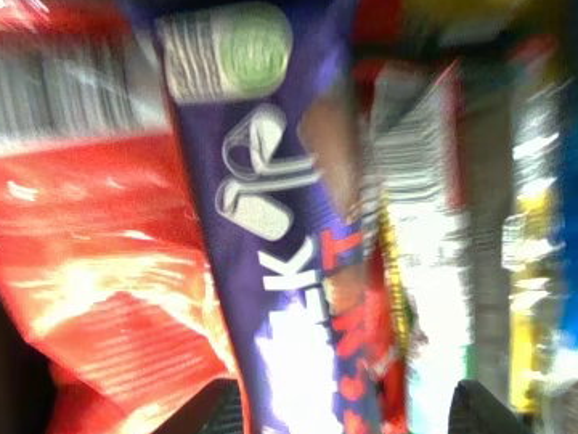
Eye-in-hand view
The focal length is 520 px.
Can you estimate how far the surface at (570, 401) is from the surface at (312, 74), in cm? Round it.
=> 10 centimetres
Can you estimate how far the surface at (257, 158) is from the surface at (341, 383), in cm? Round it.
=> 5 centimetres
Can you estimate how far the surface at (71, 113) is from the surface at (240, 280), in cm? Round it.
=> 4 centimetres
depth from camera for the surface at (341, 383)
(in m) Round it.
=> 0.10 metres
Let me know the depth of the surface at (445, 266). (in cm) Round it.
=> 11 centimetres
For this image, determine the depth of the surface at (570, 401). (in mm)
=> 118 millimetres
